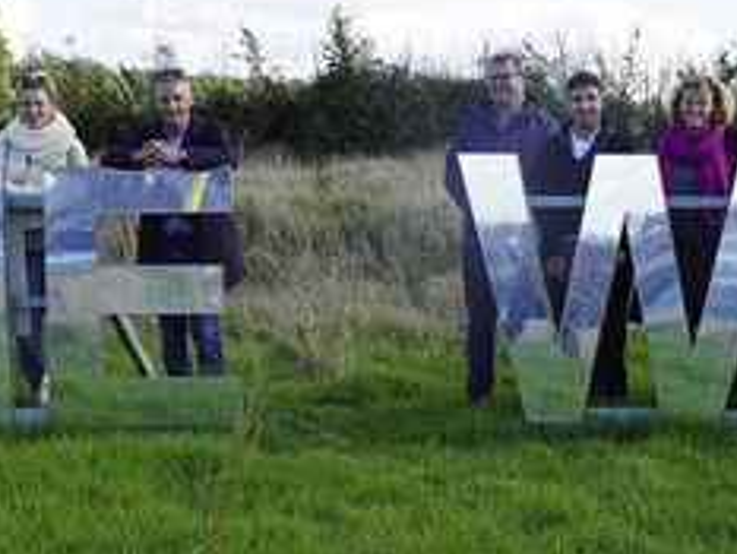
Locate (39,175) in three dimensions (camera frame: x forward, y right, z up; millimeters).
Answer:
(8082, -1554, 482)

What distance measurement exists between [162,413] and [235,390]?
13.0 inches

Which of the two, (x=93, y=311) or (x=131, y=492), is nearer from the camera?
(x=131, y=492)

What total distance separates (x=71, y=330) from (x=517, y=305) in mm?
1978

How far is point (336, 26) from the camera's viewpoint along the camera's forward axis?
2567 cm

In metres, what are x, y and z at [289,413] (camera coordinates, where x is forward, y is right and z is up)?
(7.89, -0.37, -0.64)

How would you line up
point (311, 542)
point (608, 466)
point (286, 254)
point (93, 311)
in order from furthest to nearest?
point (286, 254) > point (93, 311) > point (608, 466) > point (311, 542)

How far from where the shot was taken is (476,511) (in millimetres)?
5622

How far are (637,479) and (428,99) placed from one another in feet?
68.7

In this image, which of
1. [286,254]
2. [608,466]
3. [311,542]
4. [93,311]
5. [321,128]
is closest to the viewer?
[311,542]

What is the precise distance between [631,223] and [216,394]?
1.96 metres

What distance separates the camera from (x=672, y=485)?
587 centimetres

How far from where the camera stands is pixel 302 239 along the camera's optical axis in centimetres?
1424

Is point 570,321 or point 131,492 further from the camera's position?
point 570,321

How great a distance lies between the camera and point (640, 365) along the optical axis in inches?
368

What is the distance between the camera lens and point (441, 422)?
7449 mm

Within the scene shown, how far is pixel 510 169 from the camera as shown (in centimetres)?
725

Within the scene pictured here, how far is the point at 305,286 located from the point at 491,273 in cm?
503

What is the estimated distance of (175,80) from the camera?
26.4ft

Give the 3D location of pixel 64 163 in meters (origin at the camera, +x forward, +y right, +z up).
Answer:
(8.15, -1.45, 0.55)

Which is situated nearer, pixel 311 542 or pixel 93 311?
pixel 311 542

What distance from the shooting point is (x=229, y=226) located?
329 inches

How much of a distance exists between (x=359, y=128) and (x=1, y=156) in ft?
58.6
